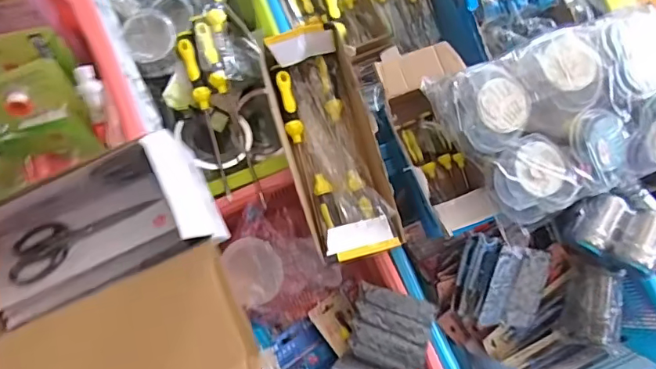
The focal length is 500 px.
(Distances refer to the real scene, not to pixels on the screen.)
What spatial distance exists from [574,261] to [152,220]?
0.59m

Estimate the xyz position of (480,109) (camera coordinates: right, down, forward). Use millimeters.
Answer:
(178, -88, 580)

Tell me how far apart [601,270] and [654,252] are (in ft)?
0.23

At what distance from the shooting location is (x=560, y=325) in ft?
2.36

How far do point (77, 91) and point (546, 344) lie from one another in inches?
27.66

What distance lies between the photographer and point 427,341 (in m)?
0.68

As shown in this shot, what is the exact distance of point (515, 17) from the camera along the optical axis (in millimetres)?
699

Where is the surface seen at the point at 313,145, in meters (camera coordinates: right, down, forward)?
(-0.021, -0.055, 0.710)

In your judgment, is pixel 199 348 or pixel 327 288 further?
pixel 327 288

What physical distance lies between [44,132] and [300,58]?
1.115ft

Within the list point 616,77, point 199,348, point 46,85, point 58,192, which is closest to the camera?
point 199,348

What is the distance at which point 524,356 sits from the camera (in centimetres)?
74.2

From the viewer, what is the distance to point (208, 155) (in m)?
0.74

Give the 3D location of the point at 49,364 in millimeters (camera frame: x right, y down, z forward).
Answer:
(-229, 148, 410)

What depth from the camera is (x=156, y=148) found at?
0.39m

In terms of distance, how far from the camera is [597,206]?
0.66 meters

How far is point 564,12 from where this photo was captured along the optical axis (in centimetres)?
68.6

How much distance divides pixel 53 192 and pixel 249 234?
0.30 meters

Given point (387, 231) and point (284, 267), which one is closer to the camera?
point (387, 231)

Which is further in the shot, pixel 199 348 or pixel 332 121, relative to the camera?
pixel 332 121

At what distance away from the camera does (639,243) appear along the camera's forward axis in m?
0.65

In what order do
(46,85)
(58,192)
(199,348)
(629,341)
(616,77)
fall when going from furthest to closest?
(629,341) > (616,77) > (46,85) > (58,192) > (199,348)

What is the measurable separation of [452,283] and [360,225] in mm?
168
